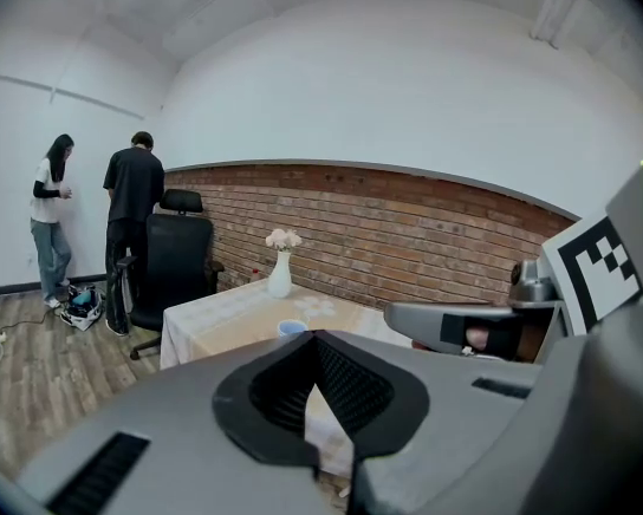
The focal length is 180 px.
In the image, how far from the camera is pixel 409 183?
2.780ft

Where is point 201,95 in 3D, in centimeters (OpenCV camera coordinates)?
(-114.5, -156.2, 110.3)

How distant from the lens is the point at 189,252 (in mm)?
1170

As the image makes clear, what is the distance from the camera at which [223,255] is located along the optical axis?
1.306 m

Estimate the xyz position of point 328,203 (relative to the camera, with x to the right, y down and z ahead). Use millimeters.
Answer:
(39, -310, 1000)

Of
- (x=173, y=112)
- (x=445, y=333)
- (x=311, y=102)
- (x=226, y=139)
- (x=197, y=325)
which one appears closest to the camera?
(x=445, y=333)

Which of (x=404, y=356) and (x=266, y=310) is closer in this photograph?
(x=404, y=356)

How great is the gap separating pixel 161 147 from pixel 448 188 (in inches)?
106.91

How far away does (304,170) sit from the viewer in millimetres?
1024

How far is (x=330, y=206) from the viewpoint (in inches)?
39.25

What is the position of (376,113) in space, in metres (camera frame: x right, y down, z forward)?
(0.288, -0.715, 0.723)

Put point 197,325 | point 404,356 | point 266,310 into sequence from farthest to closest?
point 266,310, point 197,325, point 404,356

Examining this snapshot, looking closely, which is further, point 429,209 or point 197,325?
point 429,209

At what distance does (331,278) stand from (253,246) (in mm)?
594

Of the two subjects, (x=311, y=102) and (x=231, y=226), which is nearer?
(x=311, y=102)

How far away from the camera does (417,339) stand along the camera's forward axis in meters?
0.135

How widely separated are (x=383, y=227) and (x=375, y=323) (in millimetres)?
491

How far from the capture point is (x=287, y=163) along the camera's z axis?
98.1 centimetres

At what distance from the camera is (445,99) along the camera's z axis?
60.1cm

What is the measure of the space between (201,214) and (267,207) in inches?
29.40

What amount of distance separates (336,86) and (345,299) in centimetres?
123.4

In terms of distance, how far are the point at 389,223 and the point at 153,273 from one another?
1.618 meters

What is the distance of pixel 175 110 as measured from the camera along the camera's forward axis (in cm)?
125.8
